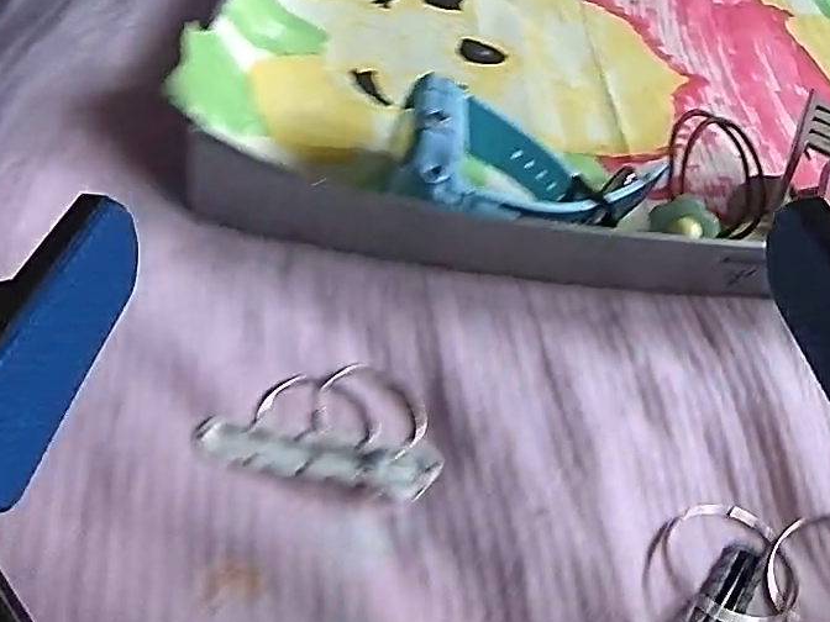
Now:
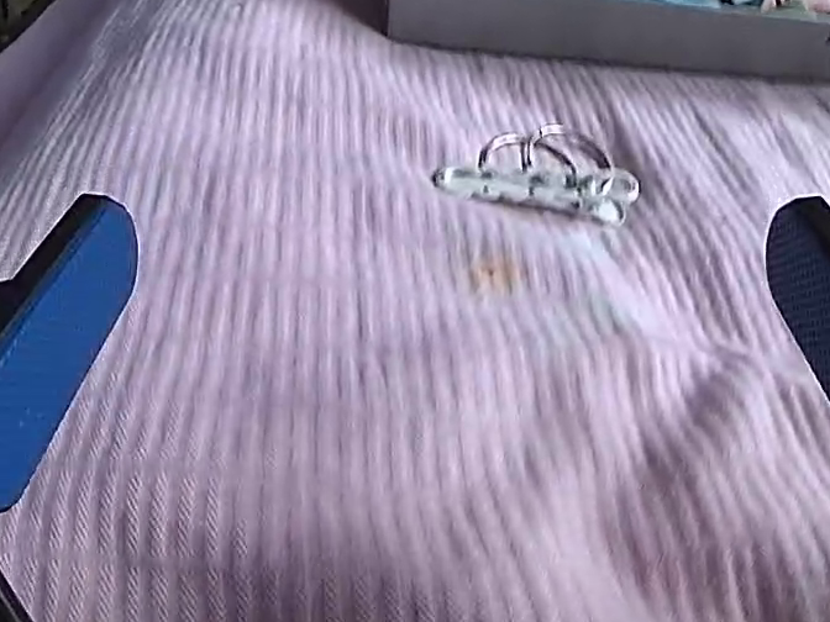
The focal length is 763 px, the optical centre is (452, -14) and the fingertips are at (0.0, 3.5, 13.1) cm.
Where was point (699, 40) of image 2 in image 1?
[559, 257]
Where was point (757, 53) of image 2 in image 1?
[633, 271]
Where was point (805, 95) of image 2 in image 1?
[688, 314]
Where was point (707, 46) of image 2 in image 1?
[569, 263]
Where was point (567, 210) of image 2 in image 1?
[349, 487]
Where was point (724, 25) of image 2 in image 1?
[591, 245]
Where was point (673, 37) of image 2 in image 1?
[527, 253]
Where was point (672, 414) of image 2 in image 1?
out of view
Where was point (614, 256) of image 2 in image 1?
[397, 546]
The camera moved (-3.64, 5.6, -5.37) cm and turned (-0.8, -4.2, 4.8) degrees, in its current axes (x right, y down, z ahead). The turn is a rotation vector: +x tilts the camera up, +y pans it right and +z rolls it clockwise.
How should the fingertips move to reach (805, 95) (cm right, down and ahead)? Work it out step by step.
In image 1: (688, 314)
Lens distortion: too large to triangulate
Estimated depth ≈ 27.3 cm
Right of the camera ≈ 13.8 cm
Down from the camera ≈ 4.2 cm
Offset = (right, down, depth) - fingertips = (13.8, 4.2, 27.3) - (0.0, 3.5, 13.1) = (13.8, 0.7, 14.2) cm
Between the fingers? no
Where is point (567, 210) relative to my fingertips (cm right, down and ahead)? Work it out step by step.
In image 1: (349, 487)
Lens distortion: too large to triangulate
Estimated depth ≈ 21.2 cm
Right of the camera ≈ 3.3 cm
Down from the camera ≈ 6.5 cm
Offset = (right, down, depth) - fingertips = (3.3, 6.5, 21.2) - (0.0, 3.5, 13.1) = (3.3, 3.0, 8.1) cm
Between the fingers? no
